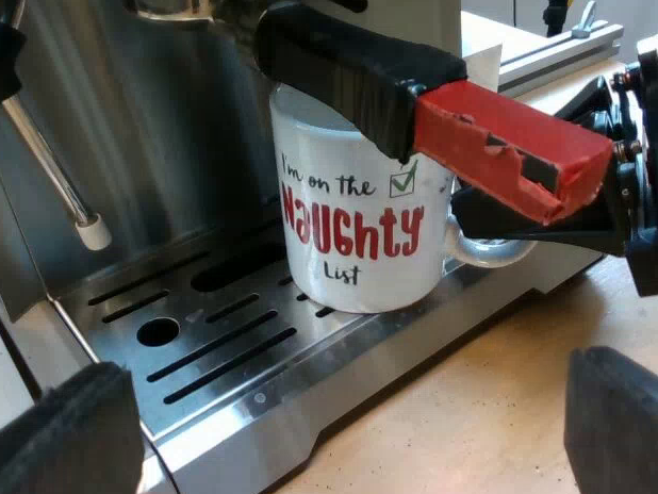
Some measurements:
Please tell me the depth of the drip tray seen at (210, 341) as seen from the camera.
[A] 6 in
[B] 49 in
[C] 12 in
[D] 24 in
[C] 12 in
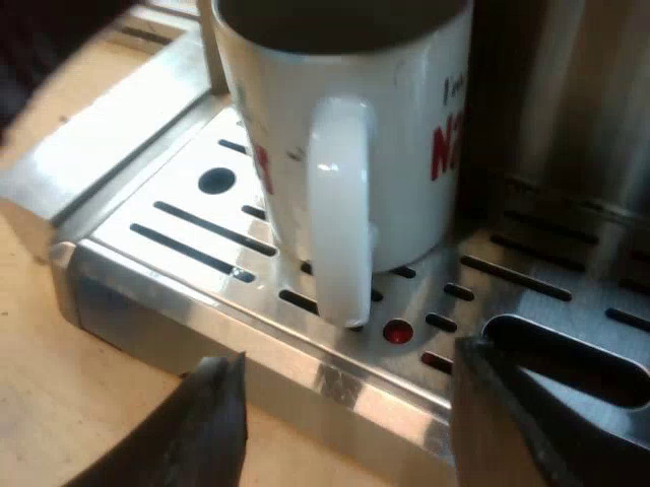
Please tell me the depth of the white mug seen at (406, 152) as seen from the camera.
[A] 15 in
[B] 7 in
[B] 7 in
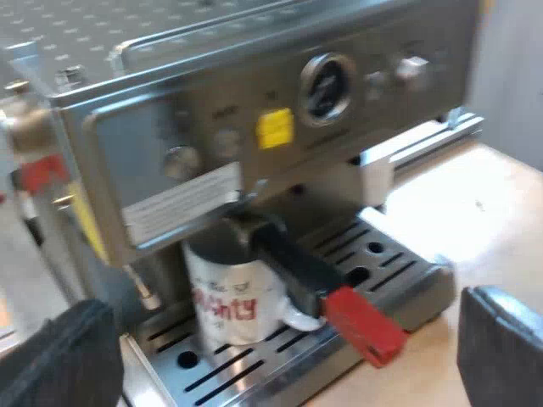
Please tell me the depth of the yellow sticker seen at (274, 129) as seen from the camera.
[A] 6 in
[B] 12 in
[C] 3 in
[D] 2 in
[B] 12 in
